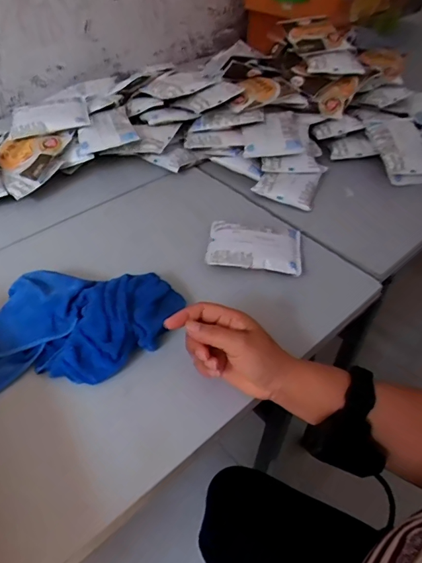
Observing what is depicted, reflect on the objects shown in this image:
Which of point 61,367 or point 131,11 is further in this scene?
point 131,11

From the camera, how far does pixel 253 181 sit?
732 millimetres

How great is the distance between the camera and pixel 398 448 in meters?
0.416

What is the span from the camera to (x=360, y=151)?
0.817 meters

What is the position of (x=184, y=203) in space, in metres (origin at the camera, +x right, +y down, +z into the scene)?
(-0.043, -0.129, 0.712)

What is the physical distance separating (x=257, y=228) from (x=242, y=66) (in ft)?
1.185

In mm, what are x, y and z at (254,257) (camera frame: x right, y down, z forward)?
(59, -32, 584)

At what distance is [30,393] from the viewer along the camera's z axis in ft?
1.527

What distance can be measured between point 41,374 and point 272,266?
31.6 centimetres

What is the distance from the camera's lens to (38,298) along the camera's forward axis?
50.7cm

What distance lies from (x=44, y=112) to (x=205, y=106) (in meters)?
0.274

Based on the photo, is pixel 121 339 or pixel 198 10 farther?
pixel 198 10

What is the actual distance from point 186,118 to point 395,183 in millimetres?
394

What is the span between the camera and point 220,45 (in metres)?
1.235

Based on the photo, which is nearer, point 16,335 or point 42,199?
point 16,335

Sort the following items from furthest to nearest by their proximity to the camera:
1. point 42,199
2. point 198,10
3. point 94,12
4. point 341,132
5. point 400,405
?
point 198,10 > point 94,12 > point 341,132 > point 42,199 > point 400,405

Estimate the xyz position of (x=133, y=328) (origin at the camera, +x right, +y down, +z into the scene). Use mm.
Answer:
(-85, 52, 479)

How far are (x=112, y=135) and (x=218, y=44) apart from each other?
2.291 feet

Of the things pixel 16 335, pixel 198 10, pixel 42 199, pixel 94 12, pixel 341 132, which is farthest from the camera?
pixel 198 10

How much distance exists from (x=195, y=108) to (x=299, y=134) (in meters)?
0.193

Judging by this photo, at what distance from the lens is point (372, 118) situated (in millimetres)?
841

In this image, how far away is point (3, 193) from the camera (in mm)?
668

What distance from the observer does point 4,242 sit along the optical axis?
25.84 inches
